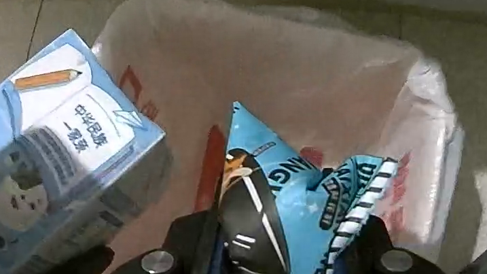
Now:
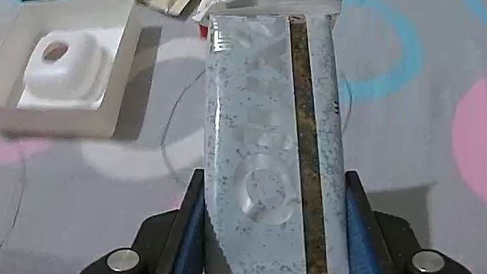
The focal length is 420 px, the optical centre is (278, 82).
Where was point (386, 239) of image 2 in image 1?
on the gripper
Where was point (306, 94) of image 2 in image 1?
moved
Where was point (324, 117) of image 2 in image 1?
moved
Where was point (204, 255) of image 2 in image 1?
on the gripper
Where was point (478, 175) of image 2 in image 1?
out of view
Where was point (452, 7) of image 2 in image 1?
out of view
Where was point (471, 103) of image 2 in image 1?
out of view
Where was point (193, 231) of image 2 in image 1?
on the gripper
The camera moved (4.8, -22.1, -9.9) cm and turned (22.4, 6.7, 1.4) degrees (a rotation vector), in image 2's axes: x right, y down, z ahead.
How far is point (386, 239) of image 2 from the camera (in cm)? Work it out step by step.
In image 1: it moves with the camera, so can't triangulate
Estimated depth ≈ 8.8 cm
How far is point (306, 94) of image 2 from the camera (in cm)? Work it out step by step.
In image 1: it moved, so can't triangulate
Estimated depth ≈ 11.8 cm
